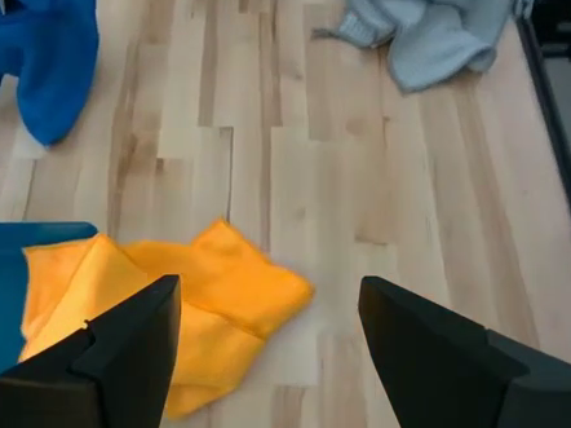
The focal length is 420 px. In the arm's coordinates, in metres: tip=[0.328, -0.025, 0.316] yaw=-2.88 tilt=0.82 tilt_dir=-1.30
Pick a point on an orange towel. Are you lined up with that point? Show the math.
Orange towel: at (193, 300)
Going straight down, the gripper lands at: (251, 392)
Offset right in the image ≈ -0.054 m
Offset up in the image ≈ 0.080 m
Image right, in the arm's axes = (cos(yaw), sin(yaw)) = (cos(-2.88), sin(-2.88)) = (-0.966, -0.259)
Image up, in the arm's axes = (-sin(yaw), cos(yaw)) = (0.259, -0.966)
Move = offset right × image right + offset up × image up = -0.054 × (-0.966, -0.259) + 0.080 × (0.259, -0.966) = (0.073, -0.063) m
Target = tip + move = (0.328, -0.025) + (0.073, -0.063) = (0.401, -0.088) m
Distance to move = √(0.073² + (-0.063)²) = 0.096 m
Lined up (within 0.02 m)? 0.096 ≥ 0.02, so no
